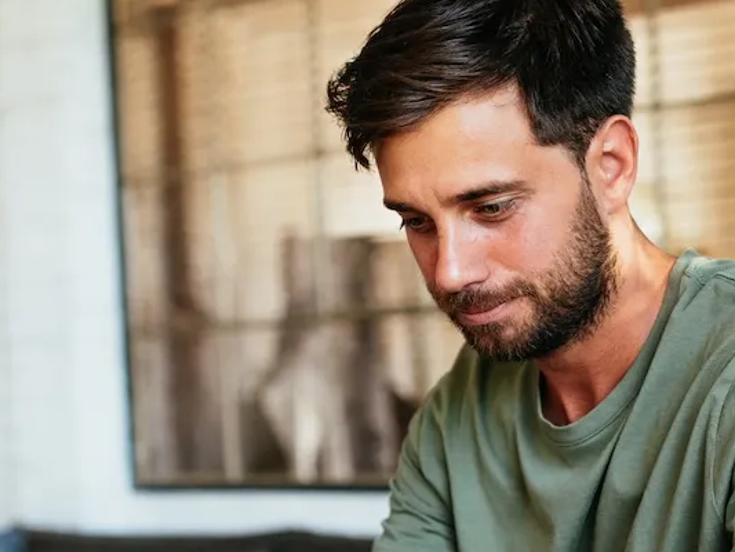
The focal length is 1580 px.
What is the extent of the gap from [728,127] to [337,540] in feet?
4.31

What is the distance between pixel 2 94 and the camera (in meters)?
4.50

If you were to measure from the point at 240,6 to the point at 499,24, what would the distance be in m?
2.82

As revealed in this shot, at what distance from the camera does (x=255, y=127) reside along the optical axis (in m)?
4.26

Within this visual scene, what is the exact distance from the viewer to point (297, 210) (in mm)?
4178

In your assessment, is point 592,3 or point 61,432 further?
point 61,432

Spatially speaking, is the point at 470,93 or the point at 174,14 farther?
the point at 174,14

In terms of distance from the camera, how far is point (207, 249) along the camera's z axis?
434 cm

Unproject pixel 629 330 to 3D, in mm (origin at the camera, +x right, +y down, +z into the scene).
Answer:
(262, 56, 1614)

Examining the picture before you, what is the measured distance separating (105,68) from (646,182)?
5.40 ft

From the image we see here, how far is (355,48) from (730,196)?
1022 millimetres

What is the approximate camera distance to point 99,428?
4.42m

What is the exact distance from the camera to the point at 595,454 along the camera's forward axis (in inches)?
62.5

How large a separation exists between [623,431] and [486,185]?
28 cm

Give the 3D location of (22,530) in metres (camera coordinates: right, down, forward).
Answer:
(-0.95, 0.70, 4.30)

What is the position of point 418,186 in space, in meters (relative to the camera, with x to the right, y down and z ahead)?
(0.05, -0.08, 1.53)

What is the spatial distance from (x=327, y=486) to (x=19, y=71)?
4.85 ft

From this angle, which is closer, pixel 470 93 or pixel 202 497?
pixel 470 93

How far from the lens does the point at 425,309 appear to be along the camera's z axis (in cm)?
393

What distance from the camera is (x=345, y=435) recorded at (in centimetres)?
408

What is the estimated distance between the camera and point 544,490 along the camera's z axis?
1.62 m
